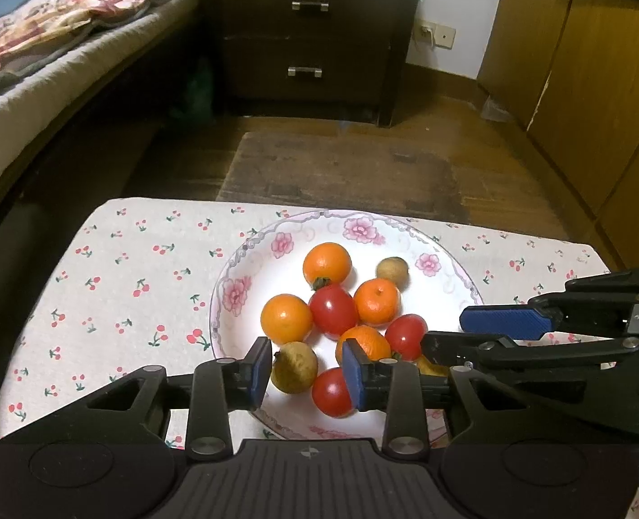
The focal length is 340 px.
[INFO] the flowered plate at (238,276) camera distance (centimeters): 22.3
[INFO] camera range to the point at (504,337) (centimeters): 12.7
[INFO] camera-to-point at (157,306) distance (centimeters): 22.9
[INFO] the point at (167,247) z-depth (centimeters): 26.6
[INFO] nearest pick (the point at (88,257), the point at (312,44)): point at (88,257)
